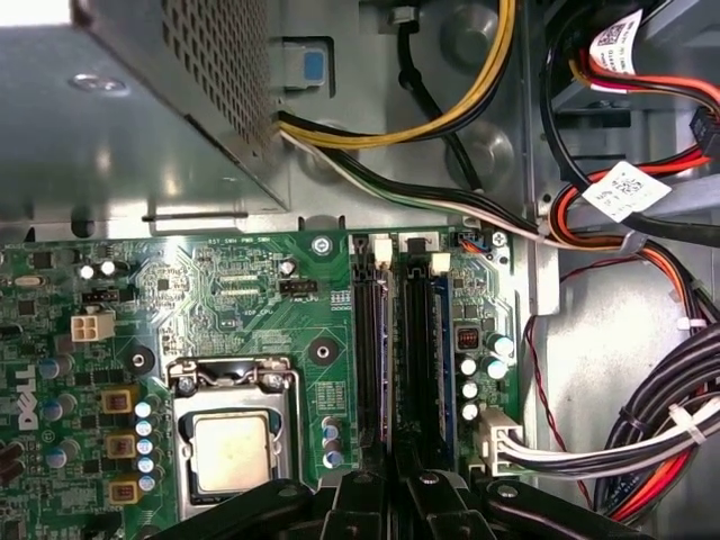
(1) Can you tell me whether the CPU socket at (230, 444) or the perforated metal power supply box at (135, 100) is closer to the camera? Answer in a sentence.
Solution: Of the CPU socket at (230, 444) and the perforated metal power supply box at (135, 100), the lower depth value goes to the perforated metal power supply box.
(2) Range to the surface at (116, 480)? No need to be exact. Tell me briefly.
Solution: The surface at (116, 480) sits 7 in from the camera.
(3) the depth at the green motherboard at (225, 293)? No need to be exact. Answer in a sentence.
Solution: The distance from the camera to the green motherboard at (225, 293) is 7 in.
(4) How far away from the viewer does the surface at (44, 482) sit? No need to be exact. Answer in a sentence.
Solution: The picture puts the surface at (44, 482) at a depth of 7 in.
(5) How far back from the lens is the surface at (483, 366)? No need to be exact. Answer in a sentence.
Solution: In camera coordinates, the surface at (483, 366) has a depth of 7 in.
